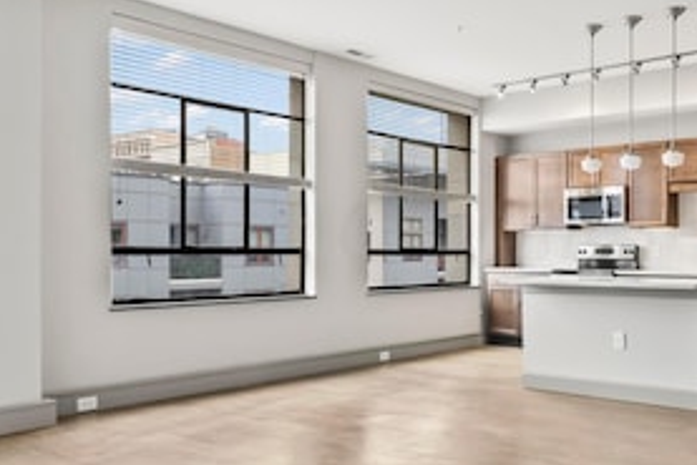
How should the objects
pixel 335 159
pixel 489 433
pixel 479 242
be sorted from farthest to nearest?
pixel 479 242
pixel 335 159
pixel 489 433

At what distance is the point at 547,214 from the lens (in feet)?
28.0

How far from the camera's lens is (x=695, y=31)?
578 centimetres

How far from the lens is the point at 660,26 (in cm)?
570

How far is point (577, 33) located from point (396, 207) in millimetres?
2804

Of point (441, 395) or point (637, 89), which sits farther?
point (637, 89)

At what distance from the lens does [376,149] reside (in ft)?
25.6

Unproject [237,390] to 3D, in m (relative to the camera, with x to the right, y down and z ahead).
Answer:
(-0.80, 1.22, 6.24)

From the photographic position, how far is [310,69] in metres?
6.95

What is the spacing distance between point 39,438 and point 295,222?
9.09 ft

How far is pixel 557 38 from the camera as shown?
621cm

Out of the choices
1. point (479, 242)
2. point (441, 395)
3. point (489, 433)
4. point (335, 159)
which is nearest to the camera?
point (489, 433)

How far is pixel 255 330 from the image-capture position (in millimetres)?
6532

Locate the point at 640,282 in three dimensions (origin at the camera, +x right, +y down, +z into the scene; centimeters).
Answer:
(206, 36, 516)

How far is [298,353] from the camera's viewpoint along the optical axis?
6824 millimetres

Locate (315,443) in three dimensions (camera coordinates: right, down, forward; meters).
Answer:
(-0.15, 1.18, 4.45)

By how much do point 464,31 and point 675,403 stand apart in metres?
3.30

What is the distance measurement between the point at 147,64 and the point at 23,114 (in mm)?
1141

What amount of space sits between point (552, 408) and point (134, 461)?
259 centimetres

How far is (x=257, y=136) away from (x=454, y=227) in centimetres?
301

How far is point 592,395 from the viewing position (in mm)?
5463

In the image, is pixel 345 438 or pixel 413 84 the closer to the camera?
pixel 345 438
